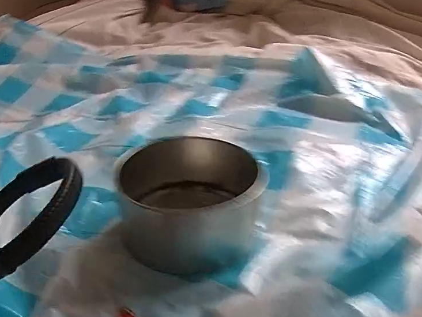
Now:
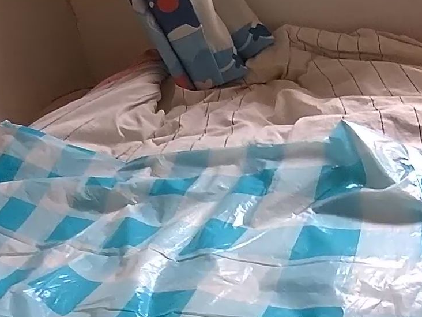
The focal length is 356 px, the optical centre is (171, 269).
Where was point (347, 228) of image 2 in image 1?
[301, 116]
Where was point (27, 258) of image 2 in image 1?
[25, 123]
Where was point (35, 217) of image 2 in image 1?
[31, 93]
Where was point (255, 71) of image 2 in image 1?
[235, 4]
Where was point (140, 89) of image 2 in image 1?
[129, 3]
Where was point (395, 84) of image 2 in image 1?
[360, 34]
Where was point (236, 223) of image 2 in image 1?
[212, 104]
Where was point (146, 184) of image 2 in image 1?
[134, 74]
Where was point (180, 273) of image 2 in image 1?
[168, 128]
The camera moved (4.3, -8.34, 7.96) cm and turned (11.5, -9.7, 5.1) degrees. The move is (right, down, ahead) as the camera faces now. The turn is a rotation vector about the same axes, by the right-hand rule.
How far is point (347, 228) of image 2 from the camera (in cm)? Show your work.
Same point in image 1: (301, 116)
Lens distortion: too large to triangulate
Depth by eye ≈ 28.8 cm
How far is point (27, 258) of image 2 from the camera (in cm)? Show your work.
Same point in image 1: (25, 123)
Lens distortion: too large to triangulate
Depth by eye ≈ 43.7 cm
